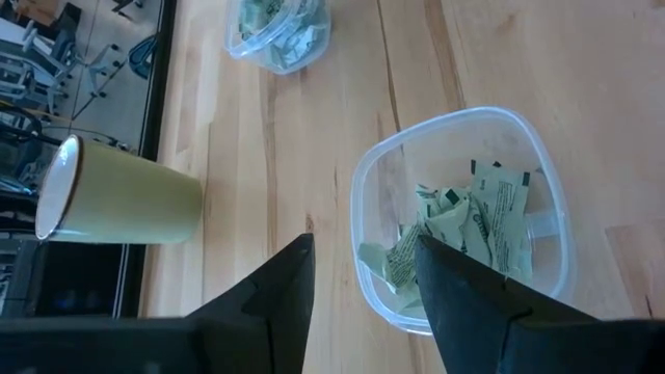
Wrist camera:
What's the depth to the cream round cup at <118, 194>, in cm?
Around 29.2 centimeters.
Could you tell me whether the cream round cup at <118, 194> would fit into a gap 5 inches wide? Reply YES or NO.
YES
